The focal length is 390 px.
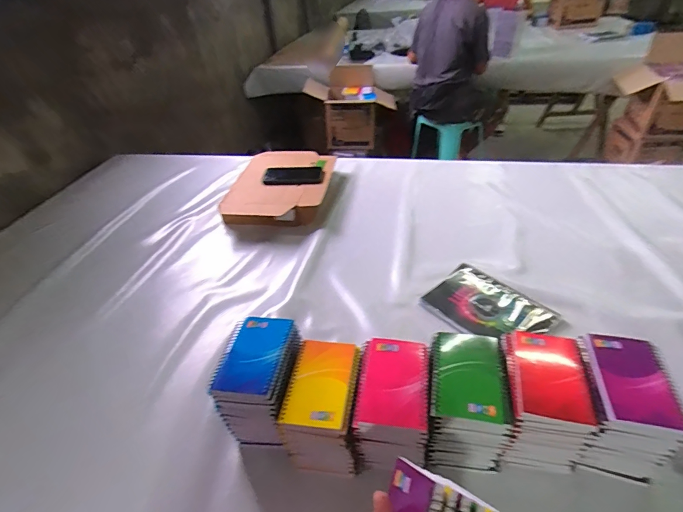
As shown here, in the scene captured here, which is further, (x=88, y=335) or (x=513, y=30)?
(x=513, y=30)

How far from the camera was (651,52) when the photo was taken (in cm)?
191.8

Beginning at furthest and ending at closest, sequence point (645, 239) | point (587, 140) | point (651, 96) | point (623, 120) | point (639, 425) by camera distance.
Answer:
point (587, 140) → point (623, 120) → point (651, 96) → point (645, 239) → point (639, 425)

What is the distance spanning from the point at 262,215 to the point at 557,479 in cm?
77.1

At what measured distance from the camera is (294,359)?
1.793 feet

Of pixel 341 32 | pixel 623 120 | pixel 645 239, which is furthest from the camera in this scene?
pixel 341 32

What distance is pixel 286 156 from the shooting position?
3.869 ft

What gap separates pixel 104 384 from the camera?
2.301 feet

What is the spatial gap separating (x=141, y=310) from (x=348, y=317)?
435mm

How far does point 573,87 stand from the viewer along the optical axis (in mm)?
2184

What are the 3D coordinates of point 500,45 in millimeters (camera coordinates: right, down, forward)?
(874, -1161, 2136)

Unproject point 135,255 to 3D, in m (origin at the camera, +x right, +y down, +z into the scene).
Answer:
(-0.510, -0.002, 0.952)

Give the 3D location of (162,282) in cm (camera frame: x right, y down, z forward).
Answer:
(-40.9, 6.0, 87.7)

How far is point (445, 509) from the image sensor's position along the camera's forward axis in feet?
0.931

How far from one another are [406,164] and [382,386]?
0.878m

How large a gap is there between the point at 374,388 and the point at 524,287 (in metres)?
0.446

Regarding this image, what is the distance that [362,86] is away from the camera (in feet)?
7.163

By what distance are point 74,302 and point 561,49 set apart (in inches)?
98.12

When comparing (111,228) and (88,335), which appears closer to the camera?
(88,335)

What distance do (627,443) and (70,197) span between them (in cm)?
146.5

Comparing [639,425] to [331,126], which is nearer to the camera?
[639,425]

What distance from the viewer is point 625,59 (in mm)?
1998

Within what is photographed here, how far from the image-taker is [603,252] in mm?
867
